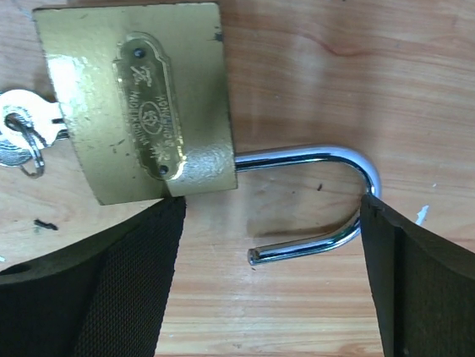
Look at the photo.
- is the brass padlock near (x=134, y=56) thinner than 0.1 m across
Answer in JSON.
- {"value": true}
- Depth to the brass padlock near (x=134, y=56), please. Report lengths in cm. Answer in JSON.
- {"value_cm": 10.4}
